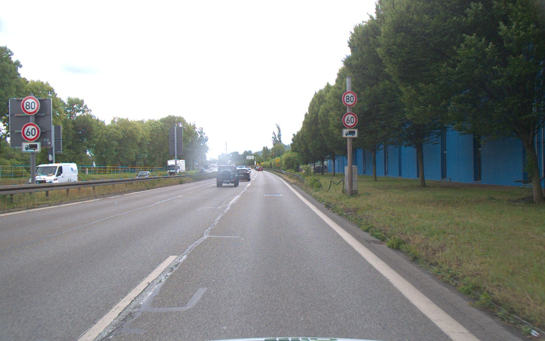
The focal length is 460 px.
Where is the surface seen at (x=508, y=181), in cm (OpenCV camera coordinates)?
(1476, 82, 2919)

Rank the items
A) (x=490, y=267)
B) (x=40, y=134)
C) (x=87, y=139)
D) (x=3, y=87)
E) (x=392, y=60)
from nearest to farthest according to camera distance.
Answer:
(x=490, y=267), (x=392, y=60), (x=40, y=134), (x=3, y=87), (x=87, y=139)

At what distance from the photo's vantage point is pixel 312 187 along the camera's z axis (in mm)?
29835

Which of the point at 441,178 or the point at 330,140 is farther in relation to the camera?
the point at 330,140

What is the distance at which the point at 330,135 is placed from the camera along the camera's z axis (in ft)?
177

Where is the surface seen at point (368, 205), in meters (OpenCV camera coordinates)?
(3.49, 1.36, 17.53)

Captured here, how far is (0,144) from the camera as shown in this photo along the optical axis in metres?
52.3

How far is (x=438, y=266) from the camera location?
288 inches

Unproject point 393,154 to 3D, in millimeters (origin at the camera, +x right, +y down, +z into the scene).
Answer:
(14101, -1499, 55413)

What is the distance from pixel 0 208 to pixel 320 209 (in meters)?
11.1

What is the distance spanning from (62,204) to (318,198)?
11.8 meters

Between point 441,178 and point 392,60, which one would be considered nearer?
point 392,60

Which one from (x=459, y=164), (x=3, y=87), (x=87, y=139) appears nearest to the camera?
(x=459, y=164)

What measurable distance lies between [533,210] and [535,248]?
22.8ft

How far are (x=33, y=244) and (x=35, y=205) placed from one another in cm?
923

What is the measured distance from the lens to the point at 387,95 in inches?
1051

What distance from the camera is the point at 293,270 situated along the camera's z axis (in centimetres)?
696

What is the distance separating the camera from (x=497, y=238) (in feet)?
27.2

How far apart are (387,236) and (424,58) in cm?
891

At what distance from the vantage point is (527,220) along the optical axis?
36.4 feet

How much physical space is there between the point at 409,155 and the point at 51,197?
38.4 metres

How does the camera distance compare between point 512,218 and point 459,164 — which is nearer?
point 512,218

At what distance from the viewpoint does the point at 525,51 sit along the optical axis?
14395mm
